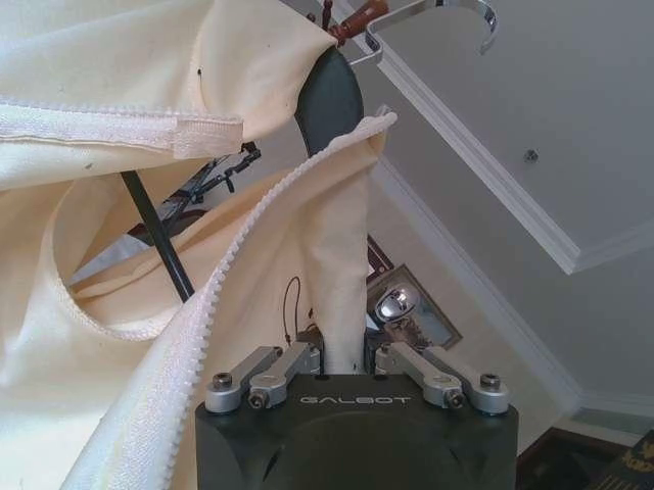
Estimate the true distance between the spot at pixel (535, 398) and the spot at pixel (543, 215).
5.3 feet
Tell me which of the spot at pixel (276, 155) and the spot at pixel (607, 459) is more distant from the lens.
the spot at pixel (276, 155)
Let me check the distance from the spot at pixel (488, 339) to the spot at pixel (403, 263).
3.2 feet
